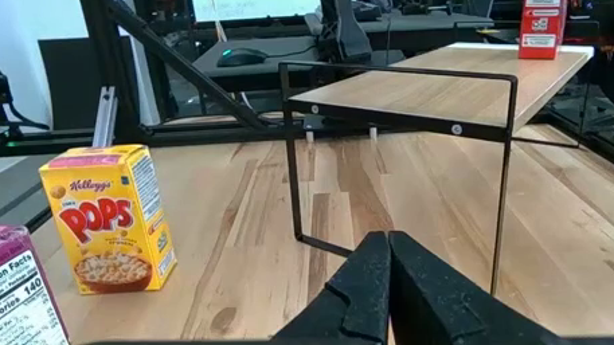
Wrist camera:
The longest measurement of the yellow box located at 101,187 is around 12.5 centimetres.
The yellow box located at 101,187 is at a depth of 34.2 centimetres.
